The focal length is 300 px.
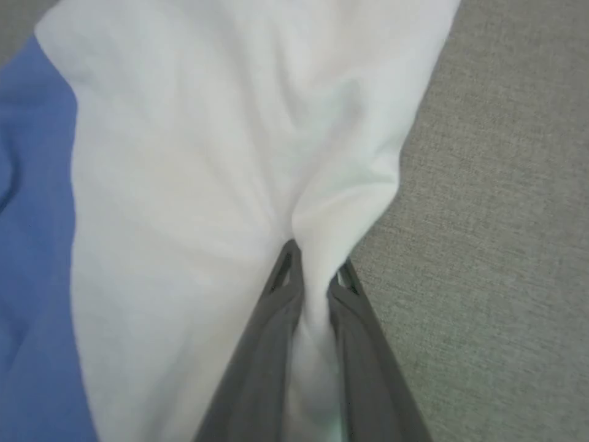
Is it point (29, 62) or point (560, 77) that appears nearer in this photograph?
point (560, 77)

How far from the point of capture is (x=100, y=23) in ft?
0.52

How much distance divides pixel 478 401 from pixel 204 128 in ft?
0.53

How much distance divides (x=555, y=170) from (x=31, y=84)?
26.3cm

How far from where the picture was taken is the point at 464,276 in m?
0.12

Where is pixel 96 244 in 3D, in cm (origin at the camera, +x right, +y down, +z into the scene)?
(-9.3, 1.1, 14.4)

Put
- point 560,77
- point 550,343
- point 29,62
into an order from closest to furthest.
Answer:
1. point 550,343
2. point 560,77
3. point 29,62

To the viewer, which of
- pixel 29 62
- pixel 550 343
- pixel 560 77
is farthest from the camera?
pixel 29 62

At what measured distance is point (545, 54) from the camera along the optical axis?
13.2 centimetres

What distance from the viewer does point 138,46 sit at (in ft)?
0.51

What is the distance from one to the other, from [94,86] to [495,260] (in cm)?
20.9

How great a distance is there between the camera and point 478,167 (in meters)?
0.12

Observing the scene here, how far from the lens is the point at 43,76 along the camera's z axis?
0.538 ft

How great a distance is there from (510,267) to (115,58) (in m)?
0.21

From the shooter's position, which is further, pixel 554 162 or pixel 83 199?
pixel 83 199

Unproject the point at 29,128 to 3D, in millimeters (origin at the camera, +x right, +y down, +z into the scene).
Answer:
(-144, -50, 162)

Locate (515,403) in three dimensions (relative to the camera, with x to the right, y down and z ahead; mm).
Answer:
(80, 66, 105)

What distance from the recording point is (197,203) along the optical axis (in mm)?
144

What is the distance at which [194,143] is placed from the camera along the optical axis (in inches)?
5.88

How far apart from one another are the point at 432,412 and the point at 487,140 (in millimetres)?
109

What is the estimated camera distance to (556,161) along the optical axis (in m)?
0.12

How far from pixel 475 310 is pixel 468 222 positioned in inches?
1.34

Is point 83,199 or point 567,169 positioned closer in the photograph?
point 567,169
